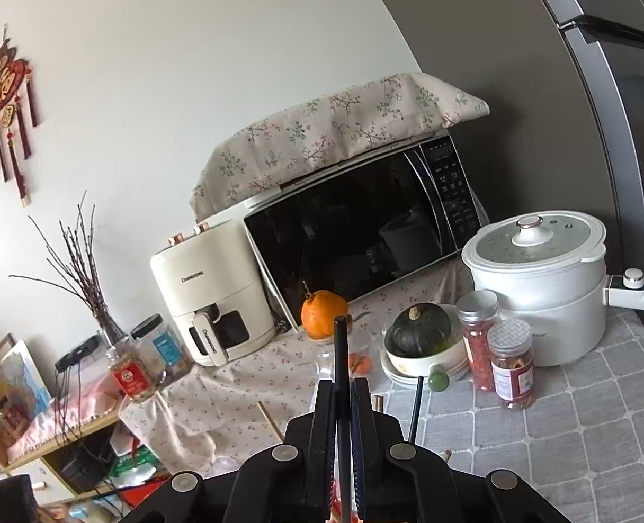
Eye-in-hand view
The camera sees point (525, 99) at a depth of 531 mm.
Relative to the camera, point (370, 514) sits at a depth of 57 mm.
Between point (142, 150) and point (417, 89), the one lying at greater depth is point (142, 150).
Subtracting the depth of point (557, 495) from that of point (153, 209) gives 651 mm.
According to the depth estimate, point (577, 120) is 423 mm from the camera.
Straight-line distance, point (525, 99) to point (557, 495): 702 mm.
